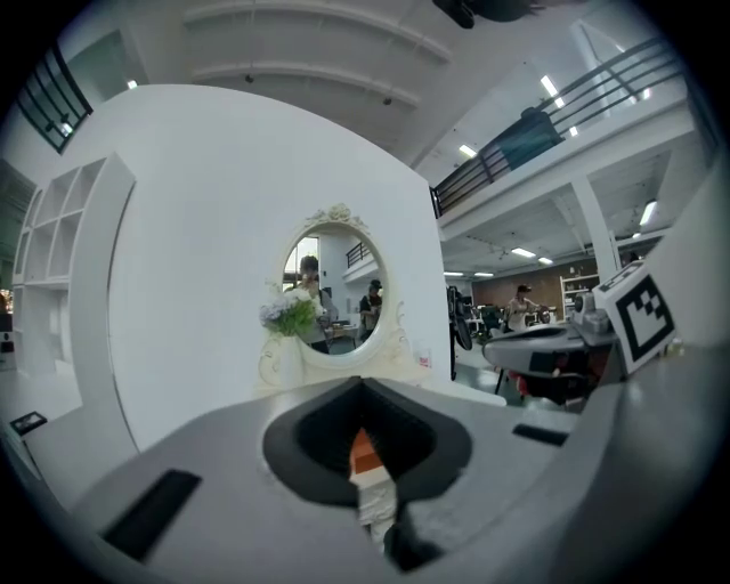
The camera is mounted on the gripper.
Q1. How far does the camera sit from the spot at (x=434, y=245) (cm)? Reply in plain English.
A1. 99.1cm or so.

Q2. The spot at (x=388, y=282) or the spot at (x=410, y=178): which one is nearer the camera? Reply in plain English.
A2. The spot at (x=388, y=282) is nearer.

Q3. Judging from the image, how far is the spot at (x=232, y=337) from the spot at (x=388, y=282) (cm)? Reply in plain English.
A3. It comes to 68.2cm.

